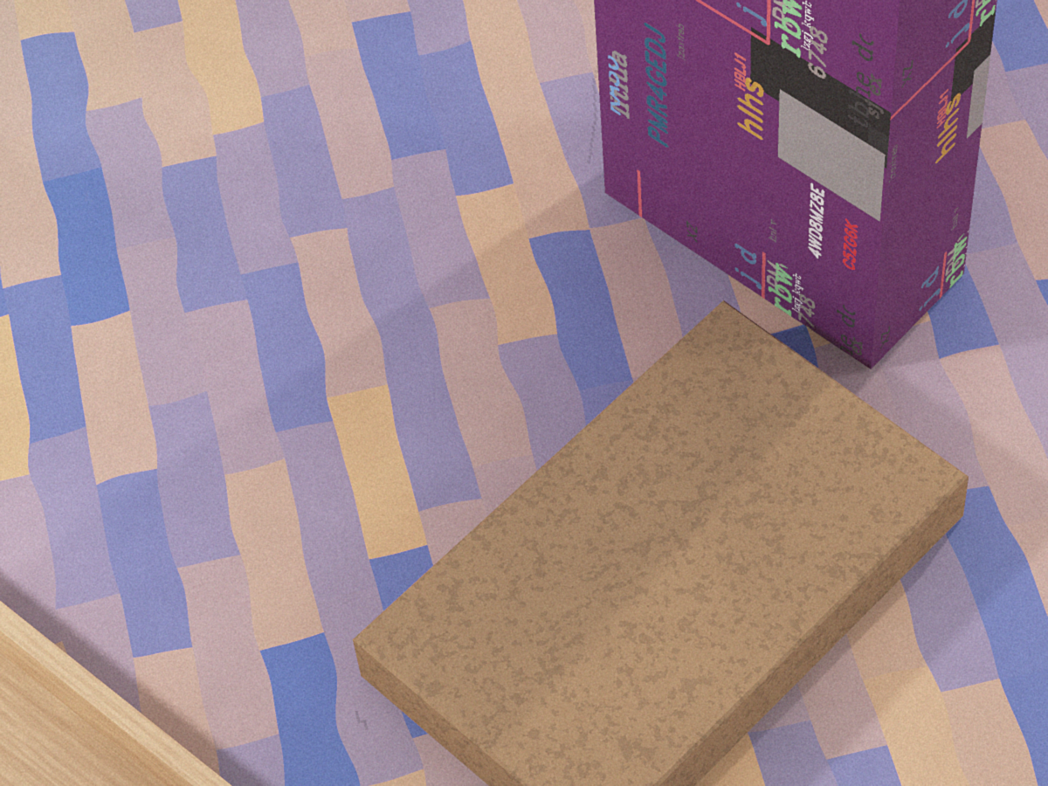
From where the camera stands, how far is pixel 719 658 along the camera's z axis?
672mm

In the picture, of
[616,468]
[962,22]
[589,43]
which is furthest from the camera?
[589,43]

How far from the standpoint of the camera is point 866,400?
28.94 inches

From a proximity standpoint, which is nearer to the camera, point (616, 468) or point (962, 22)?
point (962, 22)

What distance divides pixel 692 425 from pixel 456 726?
0.336ft

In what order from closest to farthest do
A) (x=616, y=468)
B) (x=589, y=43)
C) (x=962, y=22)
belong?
(x=962, y=22), (x=616, y=468), (x=589, y=43)

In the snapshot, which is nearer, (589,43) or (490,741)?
(490,741)

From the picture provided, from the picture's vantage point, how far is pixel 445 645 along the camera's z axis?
0.678 m

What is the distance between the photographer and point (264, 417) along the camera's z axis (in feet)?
2.439

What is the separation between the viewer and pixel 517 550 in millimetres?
692

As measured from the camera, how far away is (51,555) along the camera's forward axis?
28.48 inches

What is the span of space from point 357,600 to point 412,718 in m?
0.038

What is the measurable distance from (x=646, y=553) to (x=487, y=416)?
72mm

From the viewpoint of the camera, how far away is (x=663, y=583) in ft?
2.244

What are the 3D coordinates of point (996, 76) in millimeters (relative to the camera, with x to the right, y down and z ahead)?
(135, -90, 794)

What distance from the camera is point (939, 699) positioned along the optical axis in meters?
0.685

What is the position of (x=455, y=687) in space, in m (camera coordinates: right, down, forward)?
(-0.017, 0.071, 0.672)

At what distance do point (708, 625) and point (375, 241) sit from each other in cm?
16.3

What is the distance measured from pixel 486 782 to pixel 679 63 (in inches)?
7.33

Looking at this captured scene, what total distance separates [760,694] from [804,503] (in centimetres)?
5.2

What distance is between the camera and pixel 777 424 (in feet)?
2.323

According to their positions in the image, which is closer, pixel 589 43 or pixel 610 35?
pixel 610 35

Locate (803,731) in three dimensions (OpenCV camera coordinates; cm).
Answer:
(6.9, 8.3, 68.2)
